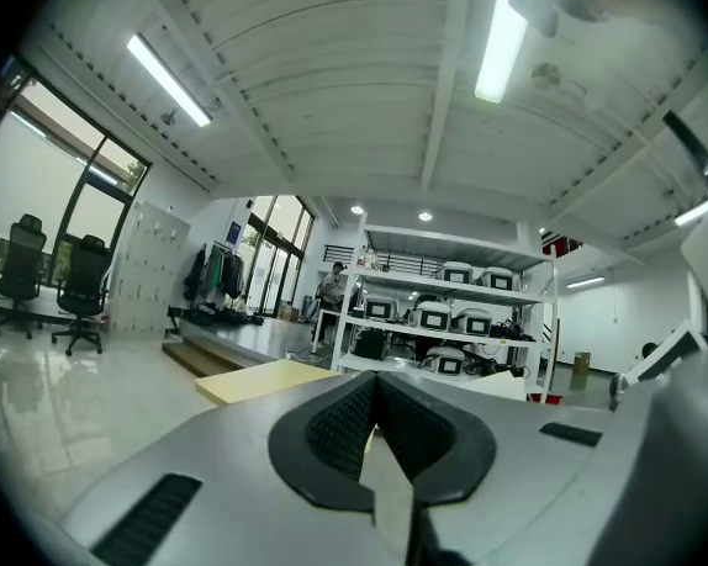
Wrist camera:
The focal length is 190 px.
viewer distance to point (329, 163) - 2230 mm
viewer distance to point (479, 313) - 1466 mm
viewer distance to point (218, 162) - 2371 mm
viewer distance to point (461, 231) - 5485 mm
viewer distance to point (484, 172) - 1682 mm
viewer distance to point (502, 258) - 1520 mm
